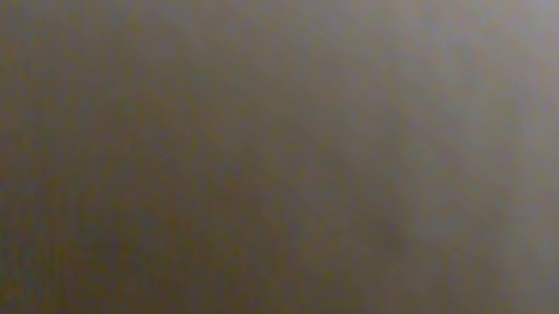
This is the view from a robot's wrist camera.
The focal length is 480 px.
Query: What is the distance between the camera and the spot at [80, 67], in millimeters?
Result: Approximately 17 millimeters.
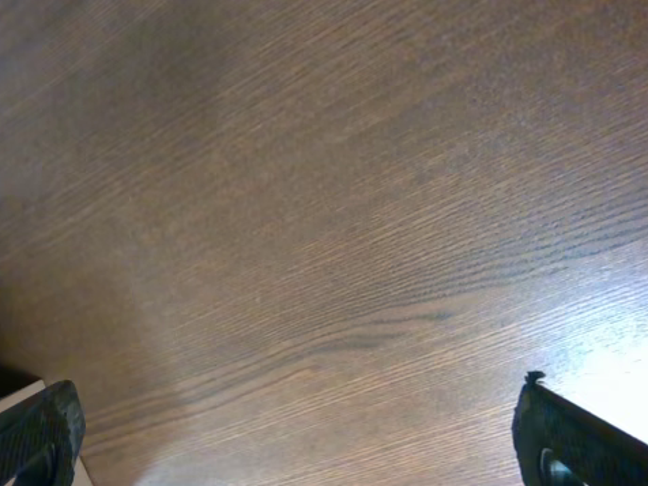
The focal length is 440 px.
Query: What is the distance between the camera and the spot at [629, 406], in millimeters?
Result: Approximately 285 millimeters.
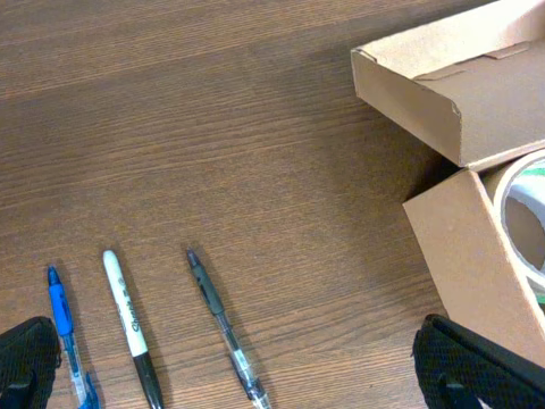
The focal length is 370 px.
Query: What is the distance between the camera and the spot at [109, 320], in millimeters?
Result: Approximately 289 millimeters.
